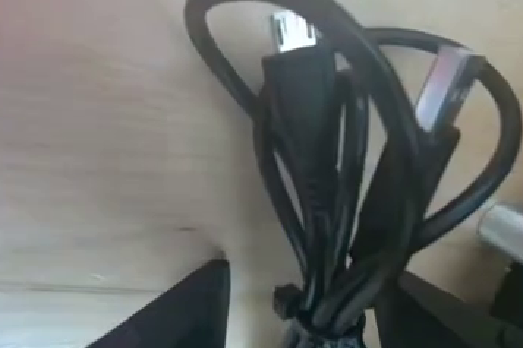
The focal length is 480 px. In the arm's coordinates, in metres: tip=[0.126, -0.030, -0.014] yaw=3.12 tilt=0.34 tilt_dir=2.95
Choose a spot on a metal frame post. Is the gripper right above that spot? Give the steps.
Metal frame post: pixel (516, 233)
Where the gripper would land: (305, 283)
Gap right in the image ≈ 0.059 m
Gap up in the image ≈ 0.004 m
Image right, in the arm's axes = (cos(yaw), sin(yaw)) = (cos(3.12), sin(3.12)) = (-1.000, 0.022)
Image up, in the arm's axes = (-sin(yaw), cos(yaw)) = (-0.022, -1.000)
Move = gap right × image right + gap up × image up = 0.059 × (-1.000, 0.022) + 0.004 × (-0.022, -1.000) = (-0.059, -0.003) m
Target = tip + move = (0.126, -0.030) + (-0.059, -0.003) = (0.067, -0.033) m
Distance to move = √((-0.059)² + (-0.003)²) = 0.059 m
Lined up (within 0.02 m)? 0.059 ≥ 0.02, so no
